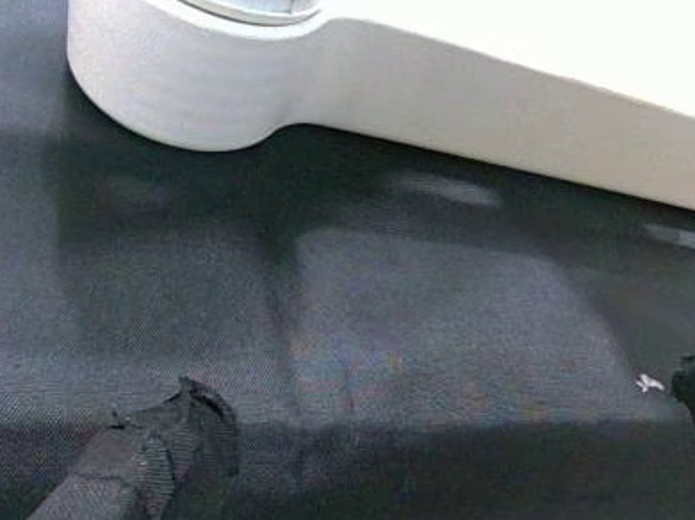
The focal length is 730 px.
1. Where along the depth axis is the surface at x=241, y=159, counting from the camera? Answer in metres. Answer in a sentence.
In camera coordinates, the surface at x=241, y=159 has a depth of 0.19 m.
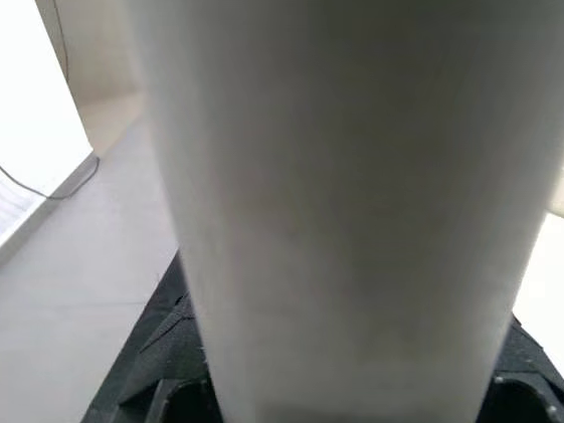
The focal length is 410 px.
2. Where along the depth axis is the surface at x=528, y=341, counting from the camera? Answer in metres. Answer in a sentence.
In camera coordinates, the surface at x=528, y=341 has a depth of 0.07 m.
